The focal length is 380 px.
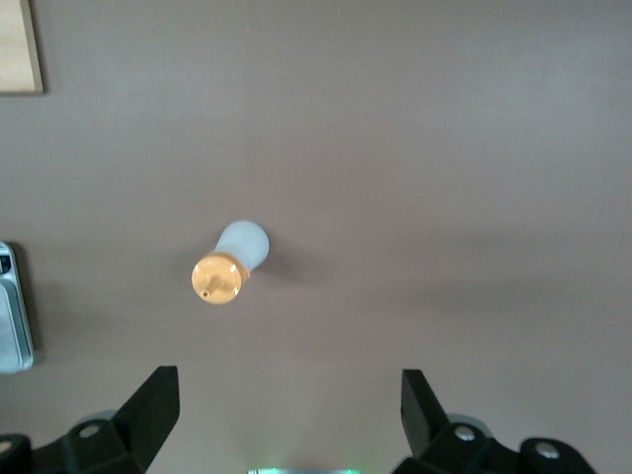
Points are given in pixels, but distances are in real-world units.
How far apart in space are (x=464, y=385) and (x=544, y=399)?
13.4 centimetres

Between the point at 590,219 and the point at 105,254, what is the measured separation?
0.704 m

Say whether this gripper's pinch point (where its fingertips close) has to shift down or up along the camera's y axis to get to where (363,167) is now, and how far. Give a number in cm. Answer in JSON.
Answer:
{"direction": "up", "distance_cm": 15.8}

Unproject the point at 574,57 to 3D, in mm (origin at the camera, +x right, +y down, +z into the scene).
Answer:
(332, -234, 490)

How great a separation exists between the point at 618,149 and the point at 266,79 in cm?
48.7

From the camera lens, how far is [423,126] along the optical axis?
0.513m

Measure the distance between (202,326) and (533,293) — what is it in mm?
502

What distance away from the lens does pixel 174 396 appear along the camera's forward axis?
0.145 m

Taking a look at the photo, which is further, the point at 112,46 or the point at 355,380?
the point at 355,380

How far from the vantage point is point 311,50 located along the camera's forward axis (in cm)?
49.2

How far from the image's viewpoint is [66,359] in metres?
0.602

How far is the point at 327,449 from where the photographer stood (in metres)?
0.637

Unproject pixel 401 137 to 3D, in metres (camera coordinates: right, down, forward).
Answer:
(0.112, -0.136, 0.516)

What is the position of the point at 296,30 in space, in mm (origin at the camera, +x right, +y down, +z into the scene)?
(-28, -267, 486)

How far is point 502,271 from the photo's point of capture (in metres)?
0.559

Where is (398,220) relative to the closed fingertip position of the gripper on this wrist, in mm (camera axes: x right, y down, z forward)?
(124, -85, 379)

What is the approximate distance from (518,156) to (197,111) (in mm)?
442

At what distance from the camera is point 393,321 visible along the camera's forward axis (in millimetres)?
579

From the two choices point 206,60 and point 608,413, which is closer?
point 206,60

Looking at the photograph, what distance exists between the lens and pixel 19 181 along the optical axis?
536 mm

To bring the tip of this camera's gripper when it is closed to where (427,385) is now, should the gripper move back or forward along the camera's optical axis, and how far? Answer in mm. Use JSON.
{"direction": "back", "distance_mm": 31}

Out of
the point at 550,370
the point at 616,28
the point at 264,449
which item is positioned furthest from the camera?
the point at 264,449

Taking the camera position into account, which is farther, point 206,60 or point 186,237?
point 186,237

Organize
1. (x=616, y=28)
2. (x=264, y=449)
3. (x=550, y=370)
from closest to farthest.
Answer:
(x=616, y=28) → (x=550, y=370) → (x=264, y=449)

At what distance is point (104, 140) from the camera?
0.522m

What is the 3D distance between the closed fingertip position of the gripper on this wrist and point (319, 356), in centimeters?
44.9

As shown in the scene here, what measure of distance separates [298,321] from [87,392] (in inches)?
14.54
